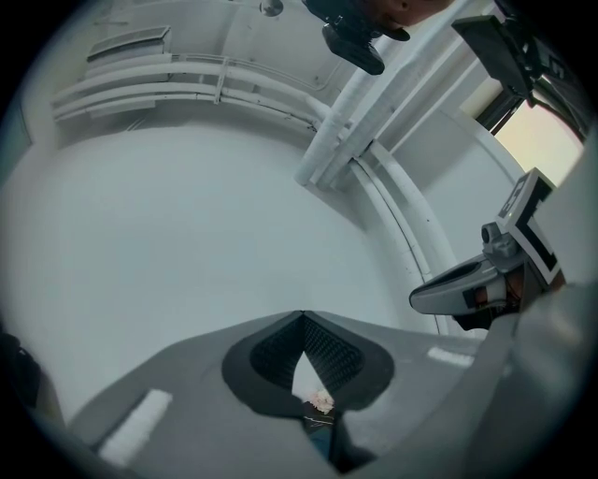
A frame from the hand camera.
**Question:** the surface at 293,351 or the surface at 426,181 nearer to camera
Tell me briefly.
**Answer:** The surface at 293,351 is nearer.

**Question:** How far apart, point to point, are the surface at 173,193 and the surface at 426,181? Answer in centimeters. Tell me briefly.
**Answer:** Somewhere around 144.4 cm.

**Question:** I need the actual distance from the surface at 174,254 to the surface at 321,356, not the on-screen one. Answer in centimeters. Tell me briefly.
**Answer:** It comes to 62.7 cm.

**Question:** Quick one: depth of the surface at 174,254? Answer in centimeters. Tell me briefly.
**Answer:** 44.5 cm, roughly.

